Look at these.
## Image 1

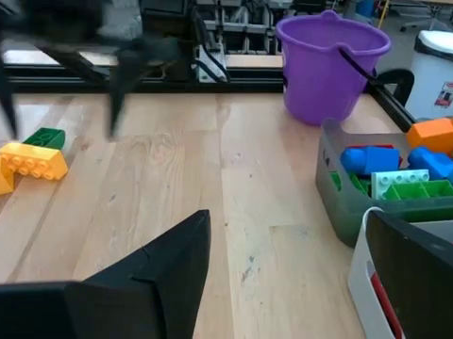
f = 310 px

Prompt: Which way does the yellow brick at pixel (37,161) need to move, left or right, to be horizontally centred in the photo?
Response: right

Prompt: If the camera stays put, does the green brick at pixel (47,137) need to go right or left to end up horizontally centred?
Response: right

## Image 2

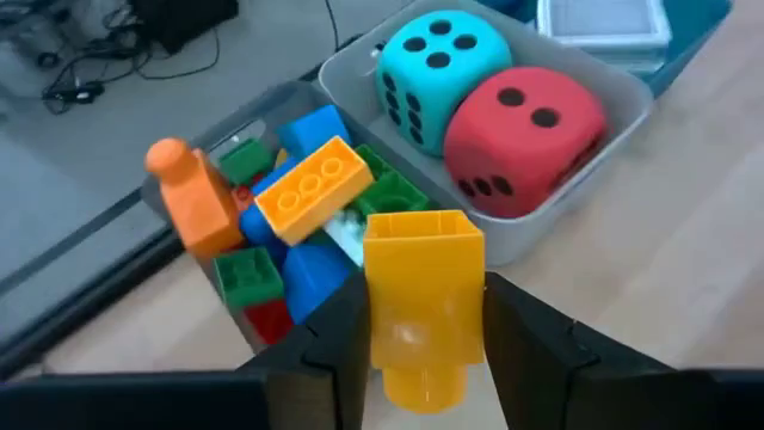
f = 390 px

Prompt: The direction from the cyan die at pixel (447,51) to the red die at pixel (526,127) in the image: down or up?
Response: down

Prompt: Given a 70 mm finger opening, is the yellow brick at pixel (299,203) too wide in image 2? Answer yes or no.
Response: no

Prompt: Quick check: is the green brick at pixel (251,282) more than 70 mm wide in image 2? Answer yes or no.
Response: no

